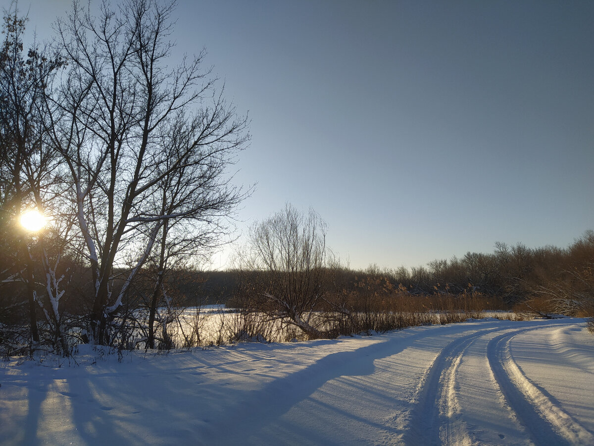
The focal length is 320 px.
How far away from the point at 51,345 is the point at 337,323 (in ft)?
31.0

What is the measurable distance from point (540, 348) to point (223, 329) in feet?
28.2

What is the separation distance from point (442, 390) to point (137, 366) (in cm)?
464

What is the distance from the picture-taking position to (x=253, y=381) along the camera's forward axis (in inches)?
168

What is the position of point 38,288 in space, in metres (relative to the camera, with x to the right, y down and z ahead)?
(-7.36, 1.86, 9.06)

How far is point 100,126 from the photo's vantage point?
8430 mm

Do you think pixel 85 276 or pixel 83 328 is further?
pixel 85 276

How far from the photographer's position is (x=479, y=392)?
433 centimetres

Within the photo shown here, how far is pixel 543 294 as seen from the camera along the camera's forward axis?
1164 inches

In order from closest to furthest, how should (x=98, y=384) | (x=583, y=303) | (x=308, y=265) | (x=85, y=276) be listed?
(x=98, y=384) < (x=85, y=276) < (x=308, y=265) < (x=583, y=303)

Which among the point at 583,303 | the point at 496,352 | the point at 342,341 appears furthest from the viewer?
the point at 583,303

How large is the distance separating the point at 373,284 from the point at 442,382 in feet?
48.2

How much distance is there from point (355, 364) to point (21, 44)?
33.8 feet

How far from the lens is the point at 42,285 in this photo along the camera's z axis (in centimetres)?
768

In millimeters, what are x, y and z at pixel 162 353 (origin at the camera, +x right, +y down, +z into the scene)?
(-2784, 2682, 6562)

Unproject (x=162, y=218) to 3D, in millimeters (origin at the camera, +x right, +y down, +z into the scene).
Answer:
(-3484, -109, 8242)

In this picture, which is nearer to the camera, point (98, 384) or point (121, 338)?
point (98, 384)

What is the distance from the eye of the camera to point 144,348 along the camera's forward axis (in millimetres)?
9000

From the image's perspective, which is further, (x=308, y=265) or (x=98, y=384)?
(x=308, y=265)

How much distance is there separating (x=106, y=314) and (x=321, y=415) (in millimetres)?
6958

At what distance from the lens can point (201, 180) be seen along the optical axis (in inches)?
369

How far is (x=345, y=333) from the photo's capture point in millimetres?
11992

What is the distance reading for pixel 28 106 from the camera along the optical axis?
767 centimetres
